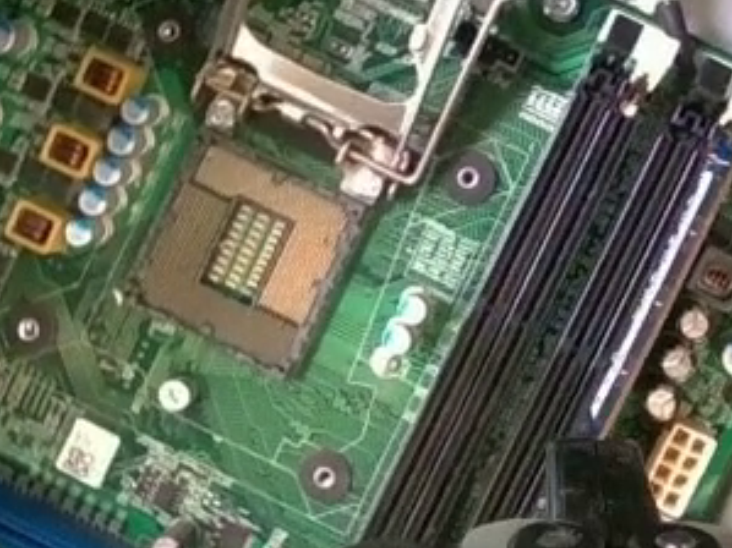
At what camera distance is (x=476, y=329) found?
211 millimetres

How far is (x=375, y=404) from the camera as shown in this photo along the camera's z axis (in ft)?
0.733

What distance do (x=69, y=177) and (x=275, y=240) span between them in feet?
0.161

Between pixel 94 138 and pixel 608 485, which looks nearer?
pixel 608 485

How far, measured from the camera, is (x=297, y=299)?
222mm

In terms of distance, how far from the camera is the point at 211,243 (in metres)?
0.224

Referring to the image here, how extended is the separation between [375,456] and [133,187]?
0.081 meters

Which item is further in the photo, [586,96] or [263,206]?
[263,206]

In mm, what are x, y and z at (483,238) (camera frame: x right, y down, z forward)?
(26, -8, 214)

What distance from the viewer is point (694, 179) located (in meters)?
0.198

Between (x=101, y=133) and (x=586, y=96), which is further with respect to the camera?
(x=101, y=133)

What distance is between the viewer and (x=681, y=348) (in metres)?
0.197

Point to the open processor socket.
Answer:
[270, 238]

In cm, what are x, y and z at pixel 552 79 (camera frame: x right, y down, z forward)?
(4.0, -4.2, 20.6)

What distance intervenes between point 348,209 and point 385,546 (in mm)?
111

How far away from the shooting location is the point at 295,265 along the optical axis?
0.221 metres

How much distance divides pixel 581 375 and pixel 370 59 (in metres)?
0.083

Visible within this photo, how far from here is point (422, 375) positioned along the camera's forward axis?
22.0cm
